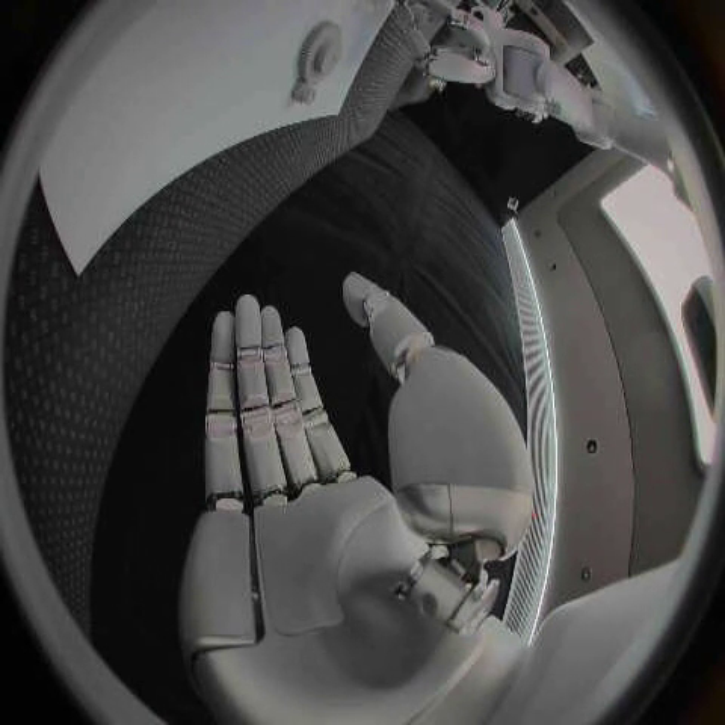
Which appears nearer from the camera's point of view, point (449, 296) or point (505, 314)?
point (449, 296)

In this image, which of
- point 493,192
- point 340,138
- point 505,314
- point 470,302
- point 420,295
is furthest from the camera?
point 493,192

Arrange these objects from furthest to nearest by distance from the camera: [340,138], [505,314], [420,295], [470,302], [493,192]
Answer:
[493,192], [505,314], [470,302], [420,295], [340,138]

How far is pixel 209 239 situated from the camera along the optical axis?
17.0 cm

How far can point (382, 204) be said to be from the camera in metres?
0.968

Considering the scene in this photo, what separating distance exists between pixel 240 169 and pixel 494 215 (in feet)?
10.497

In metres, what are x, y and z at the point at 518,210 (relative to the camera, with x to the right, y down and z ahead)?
(2.151, -1.600, 1.892)

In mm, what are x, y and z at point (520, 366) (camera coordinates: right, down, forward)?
(1414, 29, 1419)

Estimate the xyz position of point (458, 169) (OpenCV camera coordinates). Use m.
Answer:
(1.221, -1.829, 1.833)

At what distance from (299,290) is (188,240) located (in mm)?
517

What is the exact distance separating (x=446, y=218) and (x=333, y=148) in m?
1.304

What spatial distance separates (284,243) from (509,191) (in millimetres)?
2853

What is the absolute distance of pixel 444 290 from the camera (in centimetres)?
105.4

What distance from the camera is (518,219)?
1901 millimetres

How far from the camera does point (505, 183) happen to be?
175.4 cm

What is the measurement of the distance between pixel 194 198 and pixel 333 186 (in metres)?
0.905

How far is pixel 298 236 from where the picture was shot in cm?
69.2

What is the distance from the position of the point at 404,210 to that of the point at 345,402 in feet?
3.157

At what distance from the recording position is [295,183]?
0.290 meters

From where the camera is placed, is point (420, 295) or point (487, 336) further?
point (487, 336)

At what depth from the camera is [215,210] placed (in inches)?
6.13

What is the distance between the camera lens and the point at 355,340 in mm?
700

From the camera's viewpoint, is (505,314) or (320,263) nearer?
(320,263)
